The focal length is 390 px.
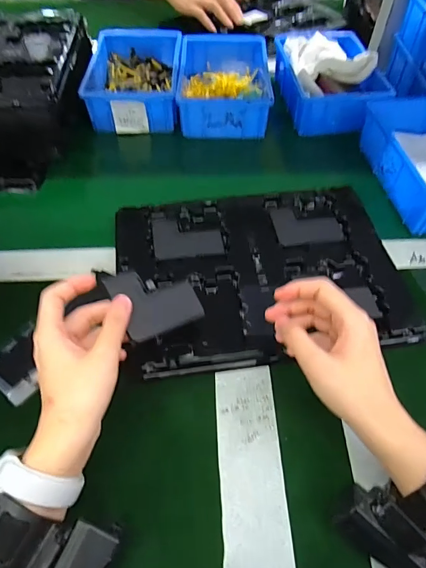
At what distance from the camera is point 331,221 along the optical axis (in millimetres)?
469

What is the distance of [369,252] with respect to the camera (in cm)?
43.9

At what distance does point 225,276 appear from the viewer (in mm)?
425

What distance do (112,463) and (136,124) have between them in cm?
47.8

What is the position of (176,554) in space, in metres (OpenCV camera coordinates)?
(-0.026, 0.197, 0.286)

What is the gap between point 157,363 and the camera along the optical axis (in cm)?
36.1

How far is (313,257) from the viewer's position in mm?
426

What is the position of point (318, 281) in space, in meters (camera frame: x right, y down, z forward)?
(0.083, -0.002, 0.312)

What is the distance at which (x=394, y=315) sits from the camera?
0.388 meters

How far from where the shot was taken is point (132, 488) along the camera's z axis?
305mm

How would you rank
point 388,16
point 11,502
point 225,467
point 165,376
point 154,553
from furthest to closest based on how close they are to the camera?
point 388,16 > point 165,376 > point 225,467 > point 154,553 > point 11,502

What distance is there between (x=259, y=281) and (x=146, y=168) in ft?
1.122

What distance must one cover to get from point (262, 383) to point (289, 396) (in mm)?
27

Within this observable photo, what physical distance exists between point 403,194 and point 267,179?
0.234m

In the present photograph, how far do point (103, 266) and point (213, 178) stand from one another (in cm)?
29.4

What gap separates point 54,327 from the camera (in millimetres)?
303

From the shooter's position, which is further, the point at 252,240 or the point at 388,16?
the point at 388,16

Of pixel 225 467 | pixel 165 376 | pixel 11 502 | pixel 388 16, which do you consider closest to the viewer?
pixel 11 502

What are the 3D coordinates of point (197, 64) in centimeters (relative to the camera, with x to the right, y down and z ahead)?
(-2.7, -38.6, 69.2)

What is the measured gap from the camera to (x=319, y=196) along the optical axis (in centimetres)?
48.8

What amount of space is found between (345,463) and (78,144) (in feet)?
1.865

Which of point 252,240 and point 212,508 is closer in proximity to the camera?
point 212,508

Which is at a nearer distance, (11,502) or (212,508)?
(11,502)
